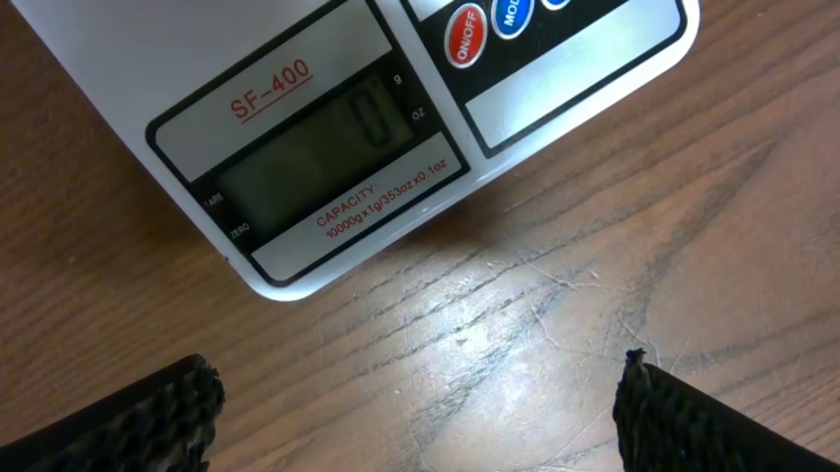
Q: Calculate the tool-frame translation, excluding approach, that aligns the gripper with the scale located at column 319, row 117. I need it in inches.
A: Move 1.0 in left and 2.0 in up.
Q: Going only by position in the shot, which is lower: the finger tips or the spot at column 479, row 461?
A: In the shot, the spot at column 479, row 461 appears lower than the finger tips.
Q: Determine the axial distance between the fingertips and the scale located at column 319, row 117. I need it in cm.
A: 4.5 cm along the approach axis.
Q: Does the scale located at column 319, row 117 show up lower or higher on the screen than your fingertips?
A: The scale located at column 319, row 117 is higher in the picture.
